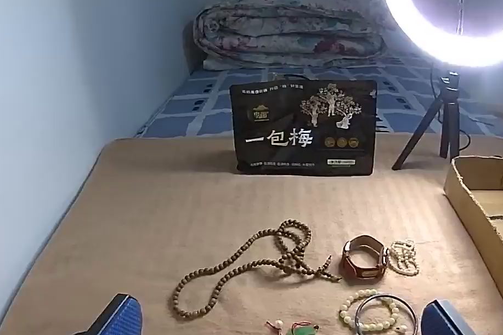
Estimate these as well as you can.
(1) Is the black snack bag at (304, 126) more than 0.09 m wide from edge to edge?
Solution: Yes
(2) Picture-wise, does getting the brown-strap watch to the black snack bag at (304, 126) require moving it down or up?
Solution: Up
